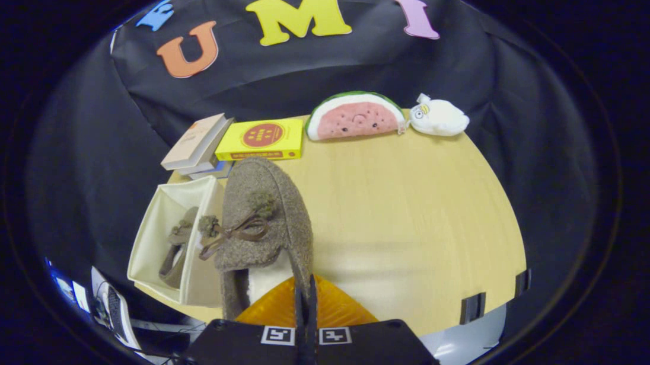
* **closer one (the open cream storage box at column 157, row 236, the white plush at column 438, row 118):** open cream storage box
* **range the watermelon plush at column 354, row 116 to the open cream storage box at column 157, row 236 (millimetres):** 627
* **depth of the watermelon plush at column 354, row 116 (millimetres):** 508
* **depth reading for the surface at column 295, row 99 (millimetres):** 755
* **the counter at column 402, row 213 ↔ the surface at column 438, row 195 distance (millimetres):** 116
* **distance the white plush at column 438, row 118 to the surface at column 437, row 208 (millimetres):** 320
